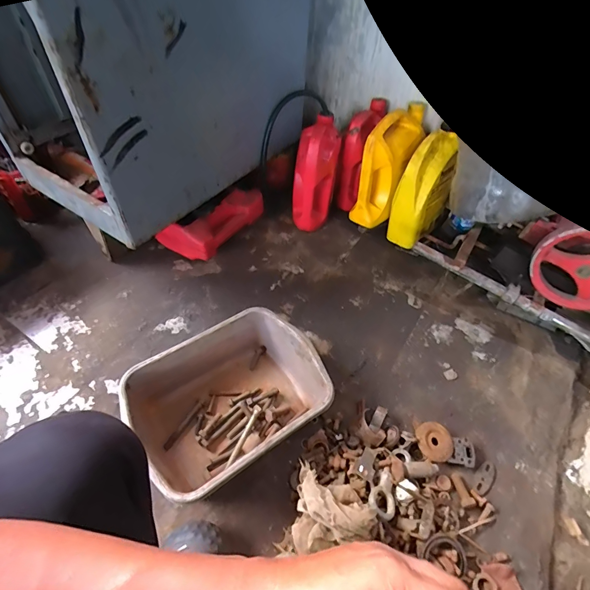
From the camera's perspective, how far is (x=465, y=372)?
31.50 inches

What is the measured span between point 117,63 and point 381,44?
2.103ft

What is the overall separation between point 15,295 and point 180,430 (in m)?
0.519

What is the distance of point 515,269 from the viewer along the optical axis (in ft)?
2.656

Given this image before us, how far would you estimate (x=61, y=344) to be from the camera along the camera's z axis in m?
0.786

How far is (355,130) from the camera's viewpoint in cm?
88.5

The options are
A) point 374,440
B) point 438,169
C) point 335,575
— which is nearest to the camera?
point 335,575

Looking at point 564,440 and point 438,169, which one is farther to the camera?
point 438,169

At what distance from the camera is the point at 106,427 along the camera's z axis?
305 millimetres

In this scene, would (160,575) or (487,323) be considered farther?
(487,323)

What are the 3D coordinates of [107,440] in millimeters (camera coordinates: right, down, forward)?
(-152, 118, 295)

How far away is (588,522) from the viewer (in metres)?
0.641

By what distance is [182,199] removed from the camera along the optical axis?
30.00 inches

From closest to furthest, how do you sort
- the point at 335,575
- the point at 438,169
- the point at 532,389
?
the point at 335,575 < the point at 532,389 < the point at 438,169

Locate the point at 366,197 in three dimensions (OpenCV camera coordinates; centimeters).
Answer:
(18.9, -25.8, 95.4)

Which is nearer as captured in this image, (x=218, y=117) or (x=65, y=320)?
(x=218, y=117)

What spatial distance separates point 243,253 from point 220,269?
0.076 m

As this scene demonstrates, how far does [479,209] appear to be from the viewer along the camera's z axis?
75.1 centimetres

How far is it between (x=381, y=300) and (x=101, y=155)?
2.193 feet

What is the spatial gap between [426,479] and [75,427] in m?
0.593

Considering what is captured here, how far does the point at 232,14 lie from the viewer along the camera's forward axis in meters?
0.610

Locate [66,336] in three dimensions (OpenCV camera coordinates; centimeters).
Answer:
(-50.1, 9.1, 79.7)

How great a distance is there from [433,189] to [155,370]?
0.759 m
